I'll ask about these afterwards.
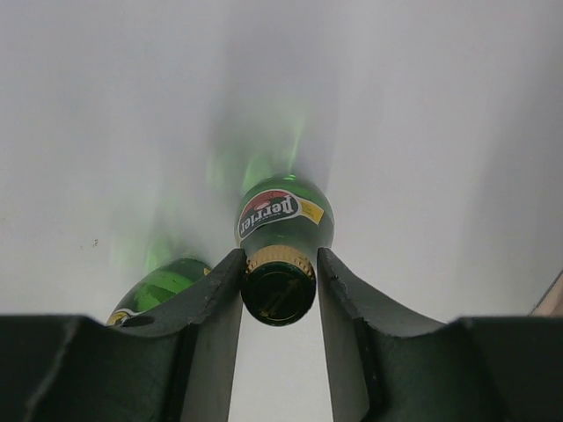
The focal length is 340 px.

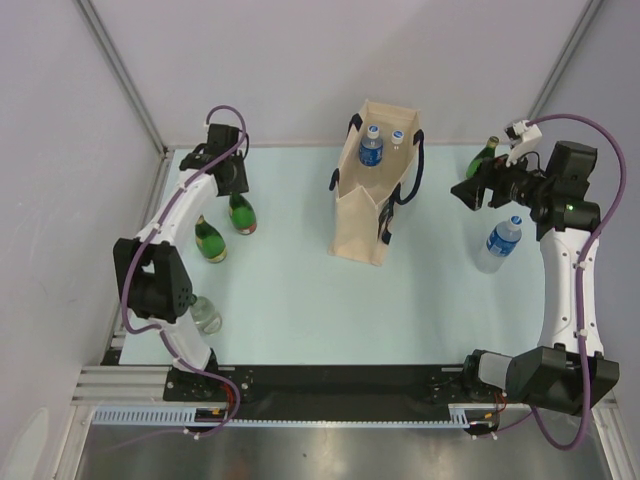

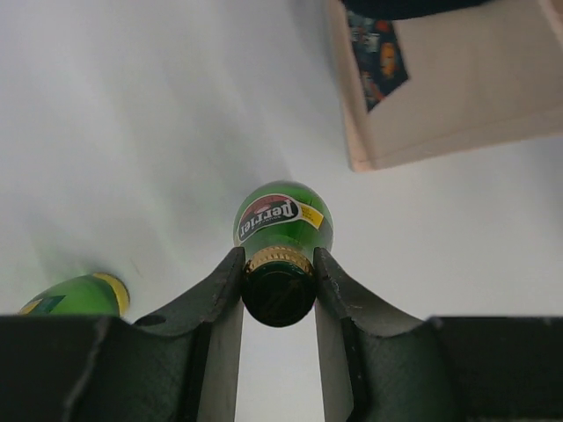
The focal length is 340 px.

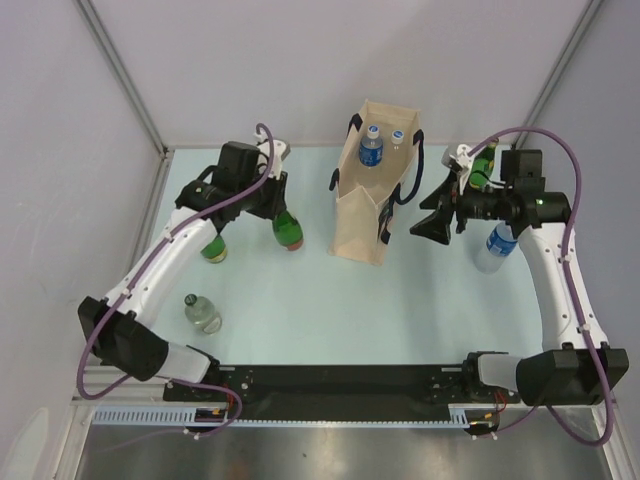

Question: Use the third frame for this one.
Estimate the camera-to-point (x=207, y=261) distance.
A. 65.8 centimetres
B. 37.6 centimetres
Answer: B. 37.6 centimetres

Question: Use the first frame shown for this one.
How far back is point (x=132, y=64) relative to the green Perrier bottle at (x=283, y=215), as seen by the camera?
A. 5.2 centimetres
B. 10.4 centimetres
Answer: B. 10.4 centimetres

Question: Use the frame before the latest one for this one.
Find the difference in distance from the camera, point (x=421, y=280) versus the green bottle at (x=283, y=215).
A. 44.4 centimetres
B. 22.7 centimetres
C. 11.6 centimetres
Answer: B. 22.7 centimetres

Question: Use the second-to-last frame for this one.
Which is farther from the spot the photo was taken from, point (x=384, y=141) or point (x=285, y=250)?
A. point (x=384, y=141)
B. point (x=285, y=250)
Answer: A. point (x=384, y=141)

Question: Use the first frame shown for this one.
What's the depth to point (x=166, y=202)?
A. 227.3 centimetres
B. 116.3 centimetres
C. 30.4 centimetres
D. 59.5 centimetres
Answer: C. 30.4 centimetres

